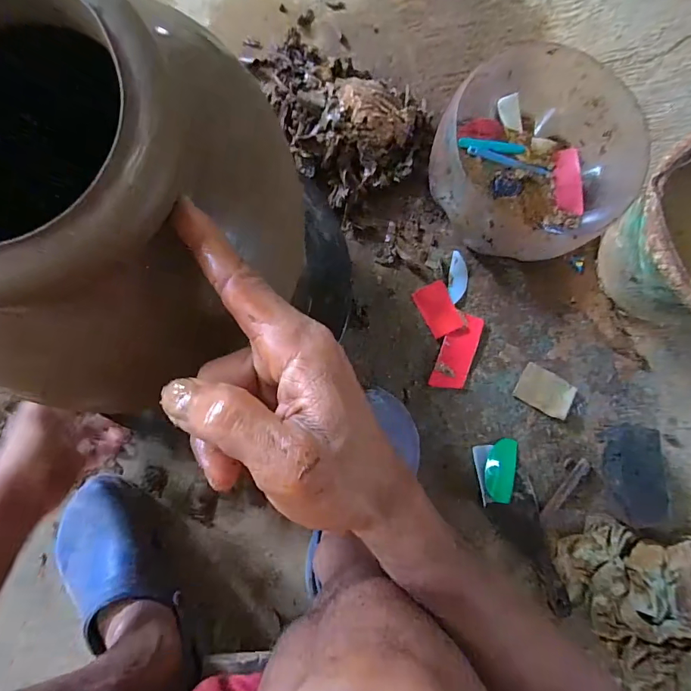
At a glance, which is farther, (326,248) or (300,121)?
(300,121)

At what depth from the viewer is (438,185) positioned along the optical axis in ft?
1.741

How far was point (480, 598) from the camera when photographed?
0.233 meters

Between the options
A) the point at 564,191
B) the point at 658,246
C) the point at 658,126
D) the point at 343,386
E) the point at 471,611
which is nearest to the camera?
the point at 343,386

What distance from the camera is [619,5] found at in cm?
67.2

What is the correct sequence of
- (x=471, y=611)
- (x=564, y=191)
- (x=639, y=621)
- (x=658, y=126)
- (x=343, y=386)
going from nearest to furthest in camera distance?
(x=343, y=386)
(x=471, y=611)
(x=639, y=621)
(x=564, y=191)
(x=658, y=126)

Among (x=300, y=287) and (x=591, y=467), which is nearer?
(x=300, y=287)

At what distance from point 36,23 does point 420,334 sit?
1.574 feet

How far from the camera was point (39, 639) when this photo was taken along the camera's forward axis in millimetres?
505

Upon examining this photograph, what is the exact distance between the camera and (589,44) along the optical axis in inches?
26.02

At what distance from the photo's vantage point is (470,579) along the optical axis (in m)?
0.232

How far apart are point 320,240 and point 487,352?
0.282 m

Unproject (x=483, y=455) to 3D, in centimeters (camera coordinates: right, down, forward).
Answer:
(18.6, 14.8, 57.8)

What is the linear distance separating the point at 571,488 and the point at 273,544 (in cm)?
40.3

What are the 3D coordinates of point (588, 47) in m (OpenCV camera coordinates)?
(0.375, -0.460, 0.662)

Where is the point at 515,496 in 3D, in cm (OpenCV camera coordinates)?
(22.9, 20.3, 57.8)

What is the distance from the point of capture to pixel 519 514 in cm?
57.2

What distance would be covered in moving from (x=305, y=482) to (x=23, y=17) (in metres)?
0.250

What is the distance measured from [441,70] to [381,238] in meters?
0.273

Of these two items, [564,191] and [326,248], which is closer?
[326,248]

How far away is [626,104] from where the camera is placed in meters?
0.532

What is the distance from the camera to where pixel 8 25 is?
0.198 meters

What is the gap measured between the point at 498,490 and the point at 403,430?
16.2 cm
